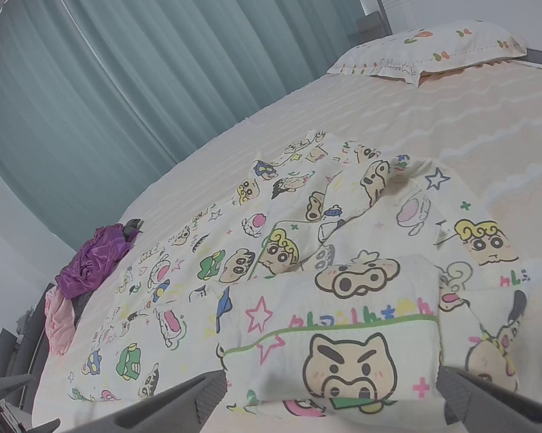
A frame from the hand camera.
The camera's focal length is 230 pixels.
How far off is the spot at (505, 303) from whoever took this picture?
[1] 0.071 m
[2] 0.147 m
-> [1]
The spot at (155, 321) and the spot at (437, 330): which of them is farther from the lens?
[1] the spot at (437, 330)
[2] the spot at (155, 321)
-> [2]
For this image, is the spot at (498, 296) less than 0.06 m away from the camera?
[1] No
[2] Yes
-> [1]
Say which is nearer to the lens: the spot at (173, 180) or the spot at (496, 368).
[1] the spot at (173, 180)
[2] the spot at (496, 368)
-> [2]
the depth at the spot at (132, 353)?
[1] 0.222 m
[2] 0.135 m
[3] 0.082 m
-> [1]
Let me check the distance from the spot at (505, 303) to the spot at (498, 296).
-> 0.005 m
